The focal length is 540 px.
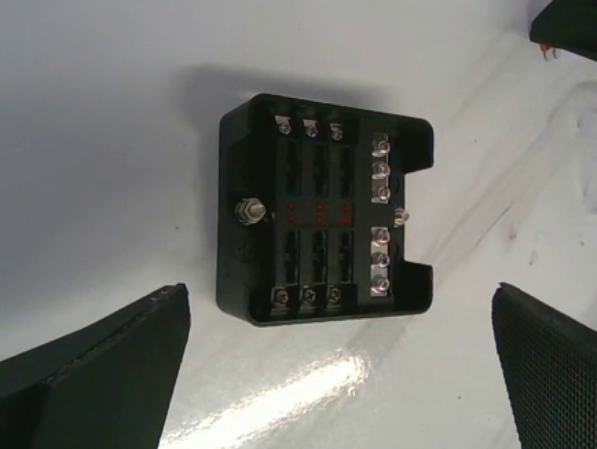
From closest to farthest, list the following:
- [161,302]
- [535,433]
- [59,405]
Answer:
1. [59,405]
2. [535,433]
3. [161,302]

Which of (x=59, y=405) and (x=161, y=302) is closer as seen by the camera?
(x=59, y=405)

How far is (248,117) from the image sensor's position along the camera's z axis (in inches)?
7.79

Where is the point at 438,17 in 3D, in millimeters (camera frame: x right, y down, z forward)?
(73, -109, 278)

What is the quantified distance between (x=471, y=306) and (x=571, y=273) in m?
0.09

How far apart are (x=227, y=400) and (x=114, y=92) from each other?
0.424 ft

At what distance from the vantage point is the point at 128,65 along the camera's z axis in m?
0.21

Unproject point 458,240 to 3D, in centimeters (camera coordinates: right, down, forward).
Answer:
(8.6, 0.9, 28.4)

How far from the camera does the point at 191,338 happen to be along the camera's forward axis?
218 mm

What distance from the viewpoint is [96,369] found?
4.03 inches

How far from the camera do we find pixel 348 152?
219 millimetres

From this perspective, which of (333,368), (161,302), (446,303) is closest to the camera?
(161,302)

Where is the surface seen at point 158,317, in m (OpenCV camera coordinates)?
(-0.033, 0.022, 0.131)

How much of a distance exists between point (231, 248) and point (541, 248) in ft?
0.66

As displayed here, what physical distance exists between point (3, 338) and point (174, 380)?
82mm

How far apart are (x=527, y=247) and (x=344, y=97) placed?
0.15 meters

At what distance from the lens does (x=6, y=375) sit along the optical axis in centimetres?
8.9

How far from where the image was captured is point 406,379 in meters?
0.27

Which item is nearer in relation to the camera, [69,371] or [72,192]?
[69,371]

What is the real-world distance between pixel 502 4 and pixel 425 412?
231 mm

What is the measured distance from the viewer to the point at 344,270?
218 mm

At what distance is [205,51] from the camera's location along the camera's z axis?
0.22 meters

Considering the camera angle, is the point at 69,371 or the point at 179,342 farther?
the point at 179,342
